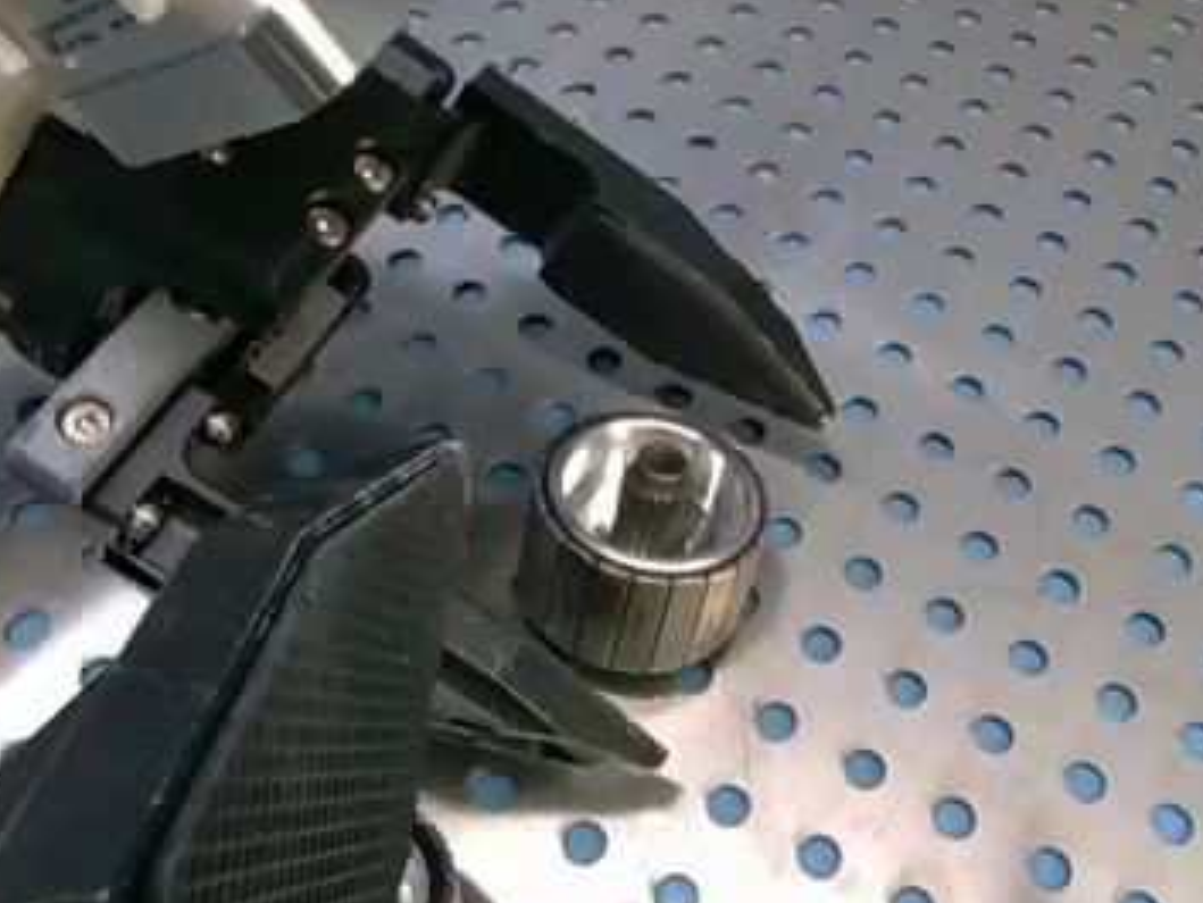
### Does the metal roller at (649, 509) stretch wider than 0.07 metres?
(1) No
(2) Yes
(1) No

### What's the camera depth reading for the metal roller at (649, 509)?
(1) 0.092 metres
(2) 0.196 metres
(2) 0.196 metres

